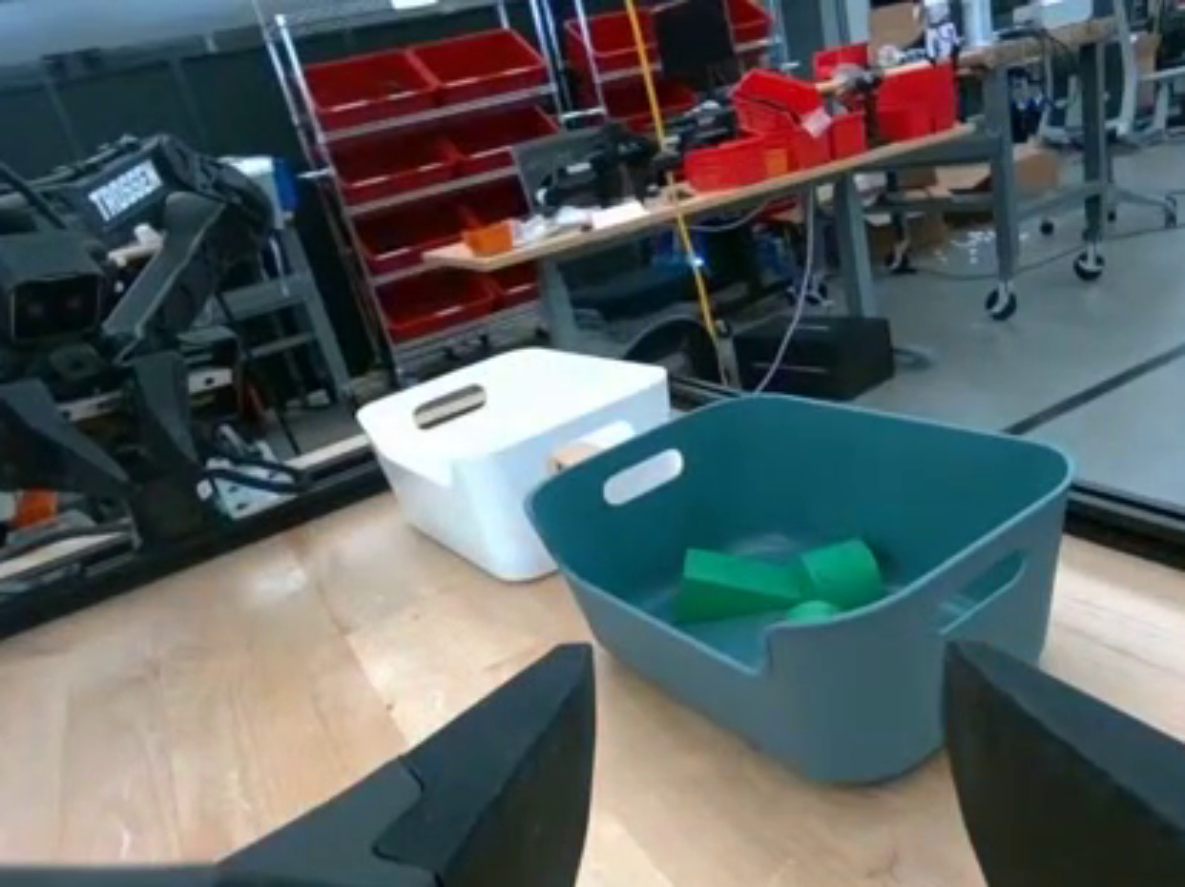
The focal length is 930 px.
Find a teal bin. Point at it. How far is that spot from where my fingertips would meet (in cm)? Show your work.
Where the fingertips would meet: pixel (767, 676), depth ≈ 10.9 cm
Teal bin: pixel (765, 476), depth ≈ 46.1 cm
Forward = object depth - fingertip depth = 46.1 - 10.9 = 35.2 cm
Right of the fingertips ≈ 3.3 cm
Down from the fingertips ≈ -4.0 cm
Straight-line distance = √(forward² + right² + down²) = √(35.2² + 3.3² + (-4.0)²) = 35.6 cm
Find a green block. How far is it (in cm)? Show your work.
Pixel: (734, 585)
Edge pixels: (682, 585), (802, 585)
Apparent span = 802 - 682 = 120 px
Actual span ≈ 5.5 cm
Depth = focal length · actual span / apparent span = 930 · 5.5 / 120 = 42.6 cm
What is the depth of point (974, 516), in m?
0.37
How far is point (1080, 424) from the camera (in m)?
2.52
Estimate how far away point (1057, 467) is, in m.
0.33
